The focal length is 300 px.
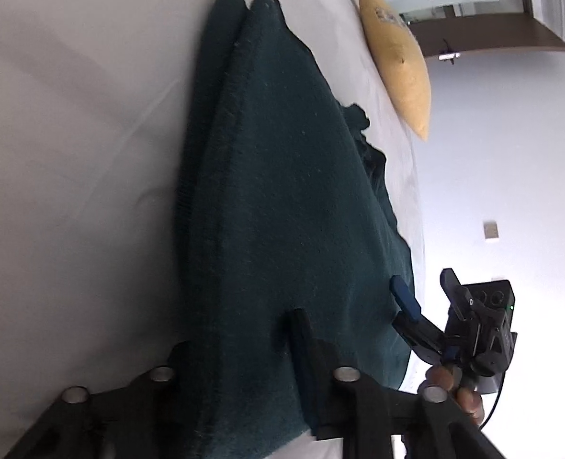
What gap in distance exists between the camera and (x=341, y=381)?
76 mm

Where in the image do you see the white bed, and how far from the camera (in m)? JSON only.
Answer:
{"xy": [23, 149], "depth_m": 0.051}

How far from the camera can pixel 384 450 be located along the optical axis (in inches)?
1.96

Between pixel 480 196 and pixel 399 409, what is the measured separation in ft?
6.955

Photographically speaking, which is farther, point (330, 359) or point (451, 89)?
point (451, 89)

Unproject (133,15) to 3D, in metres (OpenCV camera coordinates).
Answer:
(-0.051, -0.079, 0.077)

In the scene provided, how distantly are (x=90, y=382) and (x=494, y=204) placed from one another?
2.170 m

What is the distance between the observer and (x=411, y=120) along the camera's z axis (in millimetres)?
795

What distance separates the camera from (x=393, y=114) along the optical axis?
700mm

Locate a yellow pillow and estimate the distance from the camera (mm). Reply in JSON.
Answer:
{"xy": [399, 53], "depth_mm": 607}

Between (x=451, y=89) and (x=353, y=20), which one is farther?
(x=451, y=89)

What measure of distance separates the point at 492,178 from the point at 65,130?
225.8cm

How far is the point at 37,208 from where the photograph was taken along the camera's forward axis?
55 millimetres

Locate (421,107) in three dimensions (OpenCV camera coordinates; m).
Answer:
(0.403, -0.349, 0.735)

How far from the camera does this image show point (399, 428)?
66 millimetres

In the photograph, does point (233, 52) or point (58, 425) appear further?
point (233, 52)

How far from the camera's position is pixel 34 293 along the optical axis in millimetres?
54

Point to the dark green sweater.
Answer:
[287,201]

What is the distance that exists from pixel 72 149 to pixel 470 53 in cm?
282.4

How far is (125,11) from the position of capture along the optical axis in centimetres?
7.3
